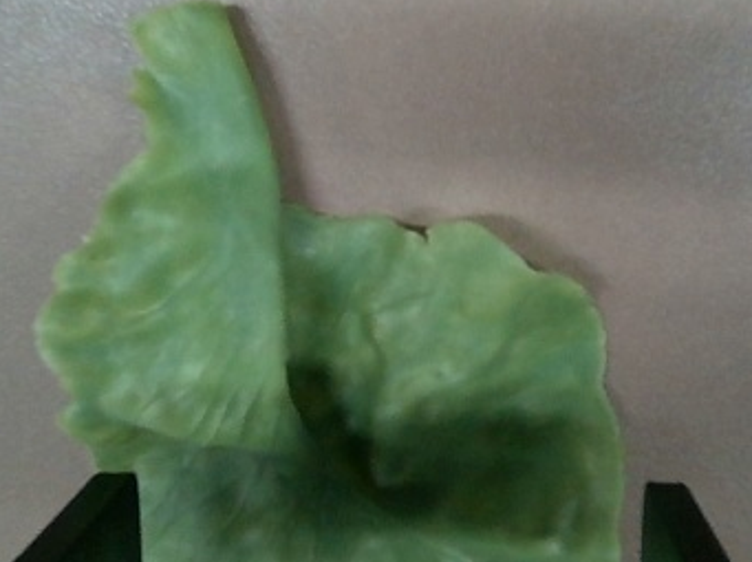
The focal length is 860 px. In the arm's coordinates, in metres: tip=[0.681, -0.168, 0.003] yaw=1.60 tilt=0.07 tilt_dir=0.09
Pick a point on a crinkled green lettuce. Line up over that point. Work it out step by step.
Crinkled green lettuce: pixel (362, 488)
Spot straight below the gripper: (393, 512)
Gap right in the picture ≈ -0.006 m
Gap up in the picture ≈ 0.005 m
Picture right, in the arm's axes = (cos(yaw), sin(yaw)) = (cos(1.60), sin(1.60)) = (-0.029, 1.000)
Picture up, in the arm's axes = (-sin(yaw), cos(yaw)) = (-1.000, -0.029)
Move = gap right × picture right + gap up × picture up = -0.006 × (-0.029, 1.000) + 0.005 × (-1.000, -0.029) = (-0.005, -0.006) m
New position = tip + move = (0.681, -0.168) + (-0.005, -0.006) = (0.676, -0.174) m
Length of the move = √((-0.005)² + (-0.006)²) = 0.008 m
Lined up already (within 0.02 m)? 0.008 < 0.02, so yes
